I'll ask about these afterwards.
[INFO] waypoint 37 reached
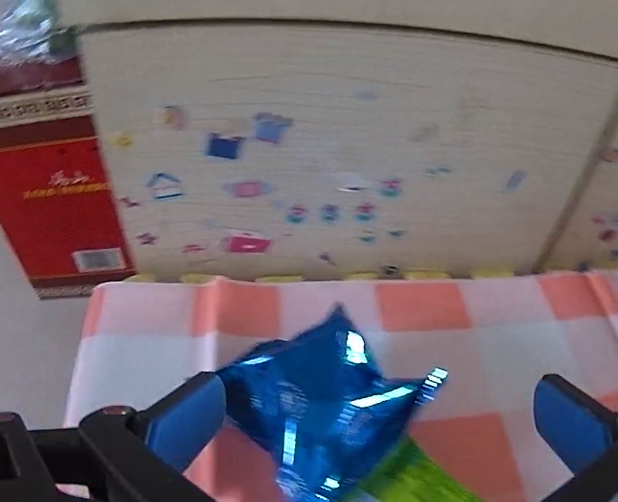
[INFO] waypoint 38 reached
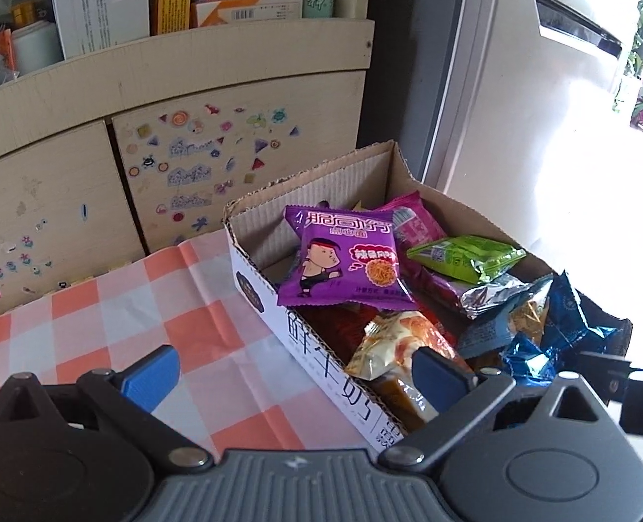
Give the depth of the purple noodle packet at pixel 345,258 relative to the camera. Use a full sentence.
The camera is separated from the purple noodle packet at pixel 345,258 by 247 millimeters.
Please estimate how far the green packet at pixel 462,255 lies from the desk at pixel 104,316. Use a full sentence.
The 3D distance between the green packet at pixel 462,255 and the desk at pixel 104,316 comes to 314 millimeters.
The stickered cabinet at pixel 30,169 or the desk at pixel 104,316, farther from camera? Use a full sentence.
Of the stickered cabinet at pixel 30,169 and the desk at pixel 104,316, the one sitting further away is the desk.
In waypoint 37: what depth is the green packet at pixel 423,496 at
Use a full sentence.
The z-distance from the camera to the green packet at pixel 423,496 is 209 millimeters.
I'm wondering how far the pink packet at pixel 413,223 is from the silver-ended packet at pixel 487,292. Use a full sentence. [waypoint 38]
Between the silver-ended packet at pixel 487,292 and the pink packet at pixel 413,223, the distance is 97 millimeters.
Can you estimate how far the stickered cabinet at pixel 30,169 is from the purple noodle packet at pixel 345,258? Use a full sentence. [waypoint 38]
The real-world distance between the purple noodle packet at pixel 345,258 and the stickered cabinet at pixel 30,169 is approximately 269 millimeters.
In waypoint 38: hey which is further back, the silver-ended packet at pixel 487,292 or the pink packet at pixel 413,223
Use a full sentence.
Of the silver-ended packet at pixel 487,292 and the pink packet at pixel 413,223, the one farther from the camera is the pink packet.
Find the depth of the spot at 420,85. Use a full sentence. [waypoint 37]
Relative to the camera, the spot at 420,85 sits at a depth of 229 millimeters.
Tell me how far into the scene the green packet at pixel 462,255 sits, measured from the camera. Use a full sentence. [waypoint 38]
The green packet at pixel 462,255 sits 272 millimeters from the camera.
